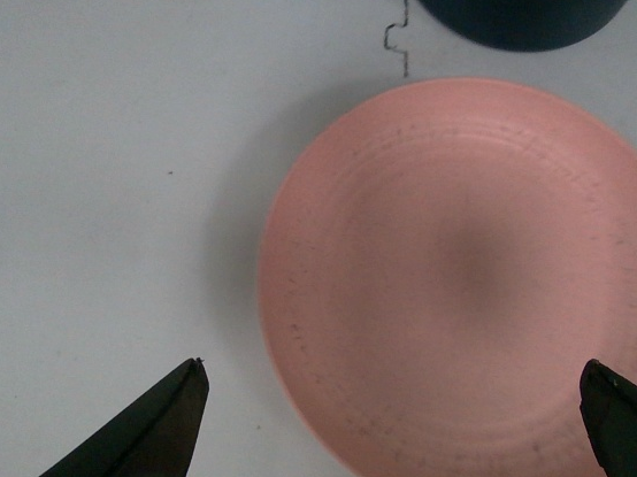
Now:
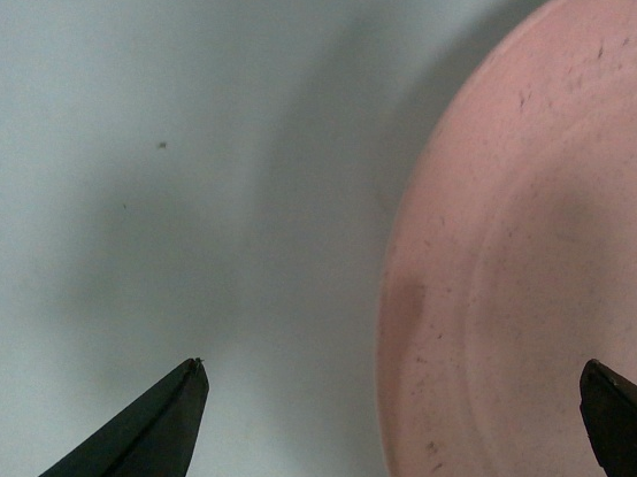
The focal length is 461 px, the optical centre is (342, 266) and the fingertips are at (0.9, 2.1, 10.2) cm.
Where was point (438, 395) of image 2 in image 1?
[302, 302]
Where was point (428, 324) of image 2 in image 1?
[298, 264]
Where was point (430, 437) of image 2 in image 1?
[294, 321]
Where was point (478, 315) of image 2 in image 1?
[330, 262]
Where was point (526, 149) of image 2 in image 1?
[358, 179]
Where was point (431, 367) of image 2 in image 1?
[299, 287]
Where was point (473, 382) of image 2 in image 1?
[324, 298]
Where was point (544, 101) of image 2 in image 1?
[369, 154]
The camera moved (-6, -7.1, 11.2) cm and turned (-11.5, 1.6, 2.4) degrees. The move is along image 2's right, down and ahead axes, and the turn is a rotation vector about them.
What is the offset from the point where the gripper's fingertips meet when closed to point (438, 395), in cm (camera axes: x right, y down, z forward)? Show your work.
In image 1: (302, 302)
Lens distortion: small
Corrected for the turn = (302, 302) rotated by (11.5, -1.6, -2.4) degrees = (288, 211)
Shift in y = 211 - 395 = -184 px
Pixels from centre = 211 - 266 = -55 px
Depth = (focal length * move down - pixels from centre * move ahead) / shift = (461 * (-7.1) - (-55) * 11.2) / (-184) = (-3273.1 - (-616)) / (-184) = -2657.1 / (-184) = 14.4 cm
Right of the camera = (x - centre x) * depth / focal length = (438 - 342) * 14.4 / 461 = 3.0 cm
Down from the camera = (y - centre y) * depth / focal length = (395 - 266) * 14.4 / 461 = 4.0 cm
Offset = (right, down, depth) - fingertips = (3.0, 4.0, 14.4) - (0.9, 2.1, 10.2) = (2.1, 1.9, 4.2) cm
Between the fingers? no
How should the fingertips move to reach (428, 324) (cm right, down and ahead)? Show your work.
In image 1: (298, 264)
Lens distortion: small
Corrected for the turn = (298, 264) rotated by (11.5, -1.6, -2.4) degrees = (282, 172)
Shift in y = 172 - 324 = -152 px
Pixels from centre = 172 - 266 = -94 px
Depth = (focal length * move down - pixels from centre * move ahead) / shift = (461 * (-7.1) - (-94) * 11.2) / (-152) = (-3273.1 - (-1052.8)) / (-152) = -2220.3 / (-152) = 14.6 cm
Right of the camera = (x - centre x) * depth / focal length = (428 - 342) * 14.6 / 461 = 2.7 cm
Down from the camera = (y - centre y) * depth / focal length = (324 - 266) * 14.6 / 461 = 1.8 cm
Offset = (right, down, depth) - fingertips = (2.7, 1.8, 14.6) - (0.9, 2.1, 10.2) = (1.8, -0.3, 4.4) cm
Between the fingers? no
